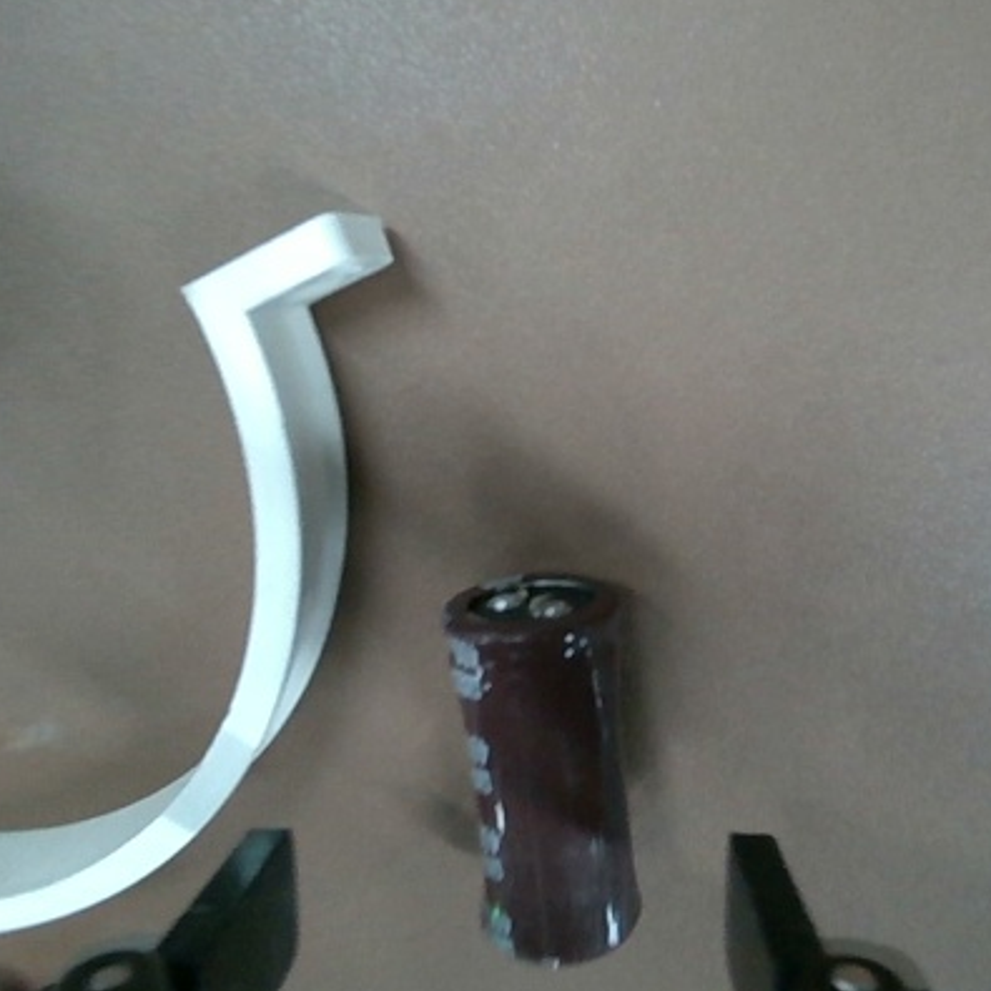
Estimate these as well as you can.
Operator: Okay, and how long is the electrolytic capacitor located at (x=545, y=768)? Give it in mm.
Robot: Approximately 65 millimeters.
